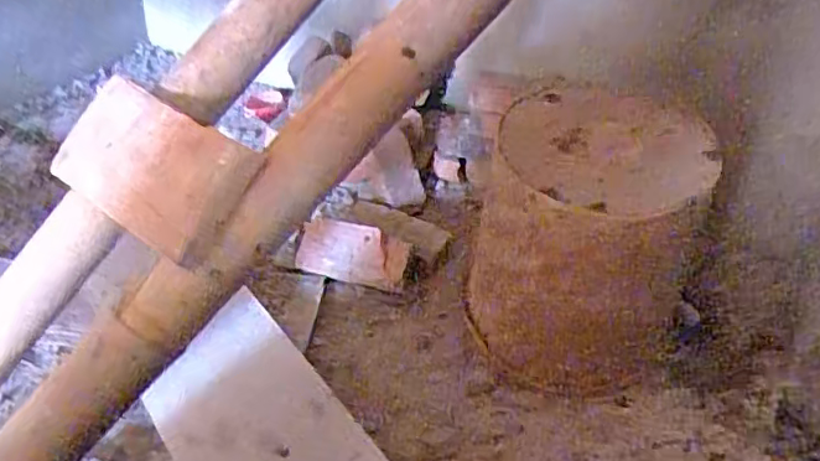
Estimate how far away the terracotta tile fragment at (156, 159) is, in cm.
55.9
